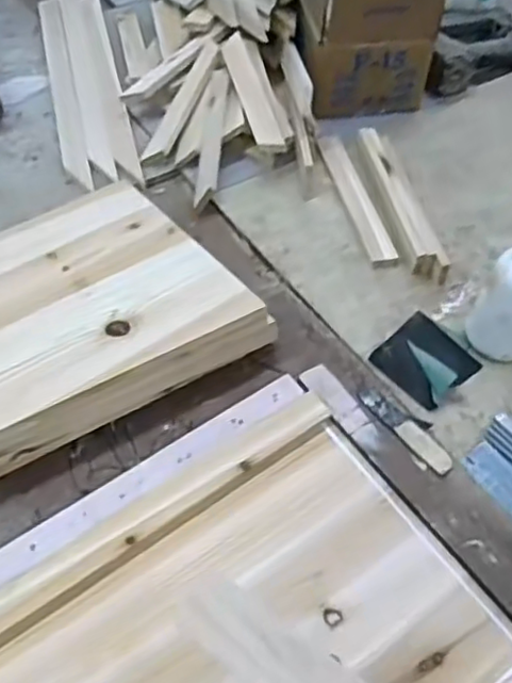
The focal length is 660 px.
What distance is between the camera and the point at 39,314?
1.785ft

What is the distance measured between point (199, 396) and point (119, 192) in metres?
0.242

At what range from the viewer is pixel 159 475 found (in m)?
0.481

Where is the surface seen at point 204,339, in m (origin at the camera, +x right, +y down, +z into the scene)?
(-0.041, -0.001, 0.532)

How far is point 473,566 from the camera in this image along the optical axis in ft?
1.454

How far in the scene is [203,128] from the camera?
2.442 feet

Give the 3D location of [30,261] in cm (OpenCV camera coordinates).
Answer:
(-19.9, -7.0, 59.4)

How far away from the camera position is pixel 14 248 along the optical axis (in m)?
0.613

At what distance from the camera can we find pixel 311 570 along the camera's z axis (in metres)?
0.445

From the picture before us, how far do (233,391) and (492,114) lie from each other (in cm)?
50.1

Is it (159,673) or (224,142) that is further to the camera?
(224,142)

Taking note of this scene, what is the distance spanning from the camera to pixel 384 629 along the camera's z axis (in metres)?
0.422

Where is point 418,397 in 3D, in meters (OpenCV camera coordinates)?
(0.137, 0.048, 0.554)

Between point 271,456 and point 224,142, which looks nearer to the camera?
point 271,456

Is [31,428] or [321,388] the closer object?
[31,428]

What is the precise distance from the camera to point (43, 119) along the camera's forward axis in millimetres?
782

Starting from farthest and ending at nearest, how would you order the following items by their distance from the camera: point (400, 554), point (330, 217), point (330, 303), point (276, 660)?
point (330, 217) > point (330, 303) > point (400, 554) > point (276, 660)

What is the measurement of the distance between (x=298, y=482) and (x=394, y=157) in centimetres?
39.1

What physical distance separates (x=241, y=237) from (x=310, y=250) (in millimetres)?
77

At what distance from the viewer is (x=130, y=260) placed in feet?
1.948

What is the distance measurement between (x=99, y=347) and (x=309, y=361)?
178 mm

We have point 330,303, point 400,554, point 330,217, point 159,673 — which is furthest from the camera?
point 330,217

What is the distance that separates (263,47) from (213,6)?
7.8cm
